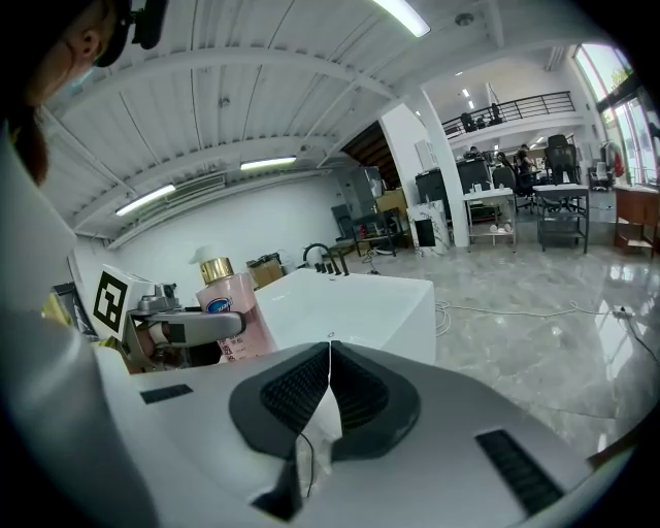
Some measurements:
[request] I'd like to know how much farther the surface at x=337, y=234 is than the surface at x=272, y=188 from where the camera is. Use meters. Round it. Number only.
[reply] 1.2
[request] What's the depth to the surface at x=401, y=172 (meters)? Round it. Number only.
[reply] 2.6
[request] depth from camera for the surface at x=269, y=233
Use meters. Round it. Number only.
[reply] 3.9
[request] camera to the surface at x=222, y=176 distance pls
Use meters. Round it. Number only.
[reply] 2.6
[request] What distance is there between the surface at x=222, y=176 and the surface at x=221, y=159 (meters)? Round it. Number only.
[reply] 0.4
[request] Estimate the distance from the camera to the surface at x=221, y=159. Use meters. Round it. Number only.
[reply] 2.2
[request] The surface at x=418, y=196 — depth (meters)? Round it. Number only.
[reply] 2.8
